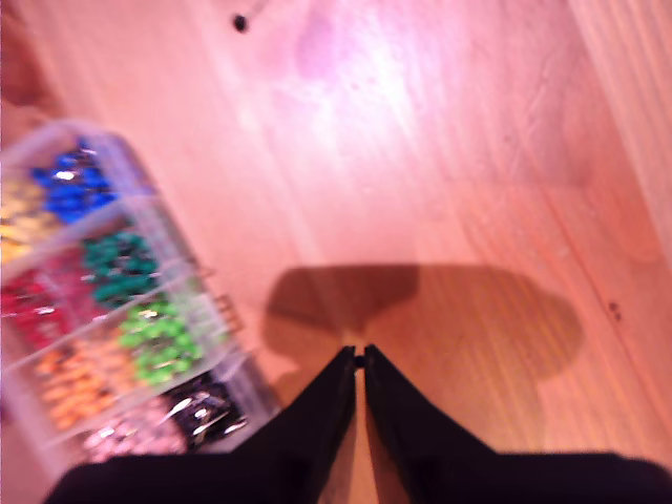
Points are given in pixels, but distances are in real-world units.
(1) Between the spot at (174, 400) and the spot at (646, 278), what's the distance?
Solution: About 13.9 centimetres apart.
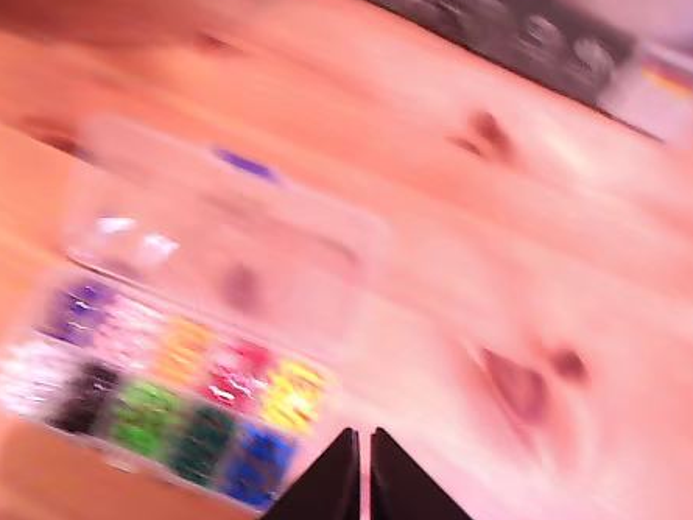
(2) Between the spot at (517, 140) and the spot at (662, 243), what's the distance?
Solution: About 8.6 centimetres apart.
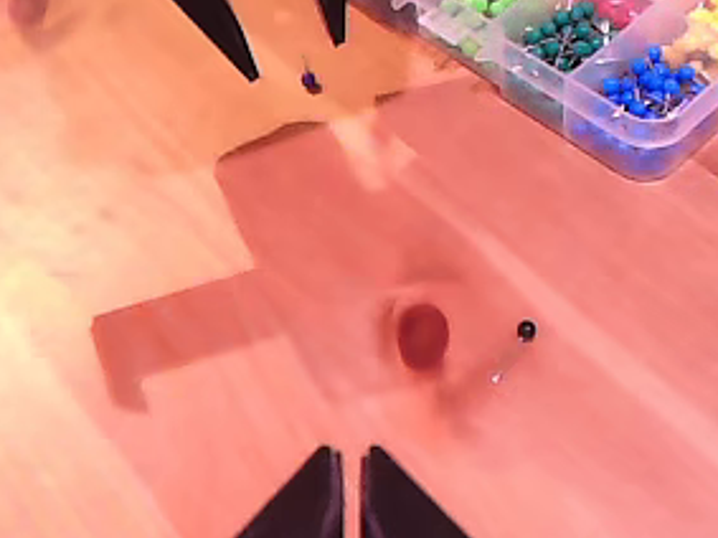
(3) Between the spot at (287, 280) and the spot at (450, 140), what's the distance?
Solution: About 5.3 centimetres apart.
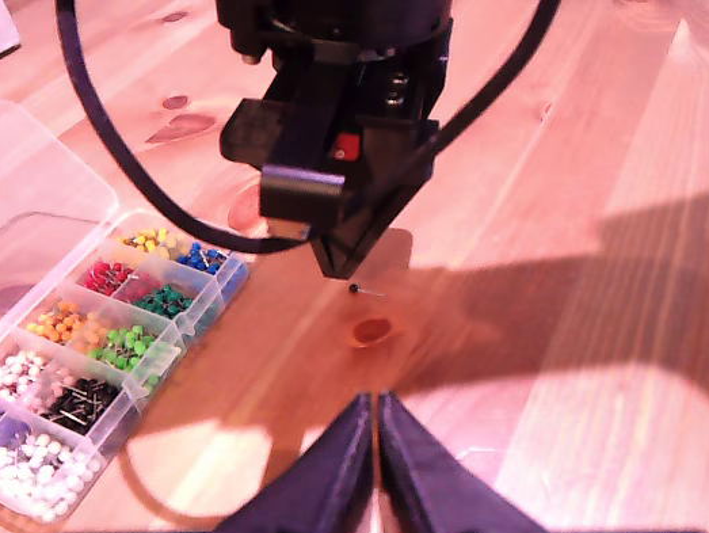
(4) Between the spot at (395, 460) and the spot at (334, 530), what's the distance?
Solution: About 2.0 centimetres apart.
